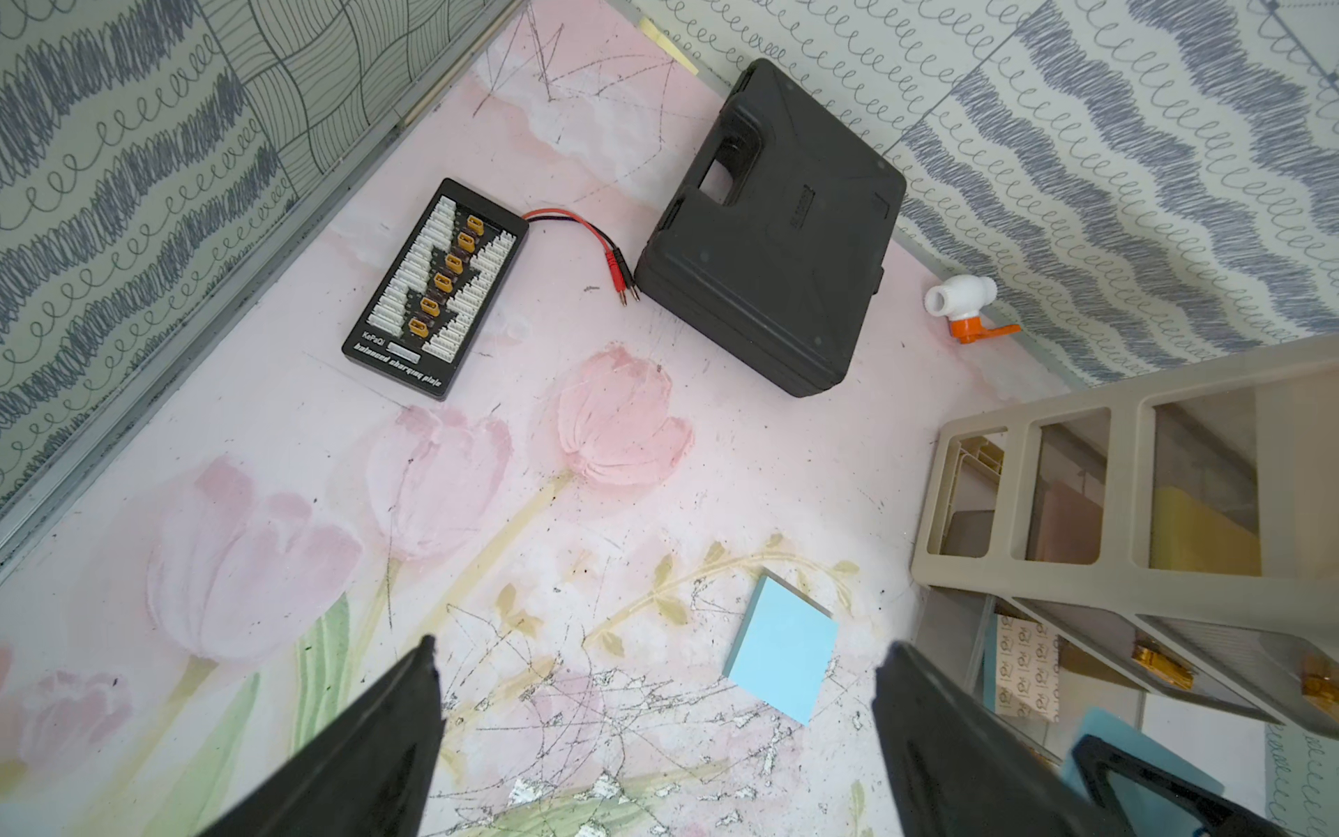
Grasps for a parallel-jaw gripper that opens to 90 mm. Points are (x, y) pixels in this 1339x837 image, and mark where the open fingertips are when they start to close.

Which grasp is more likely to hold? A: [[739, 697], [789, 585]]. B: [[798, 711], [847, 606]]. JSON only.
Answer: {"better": "A", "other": "finger_hits_object"}

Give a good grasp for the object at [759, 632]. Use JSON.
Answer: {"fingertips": [[752, 705], [799, 592]]}

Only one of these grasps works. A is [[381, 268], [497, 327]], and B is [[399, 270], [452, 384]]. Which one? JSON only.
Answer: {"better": "A", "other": "too_narrow"}

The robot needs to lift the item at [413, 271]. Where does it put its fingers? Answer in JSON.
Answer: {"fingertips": [[382, 259], [504, 321]]}

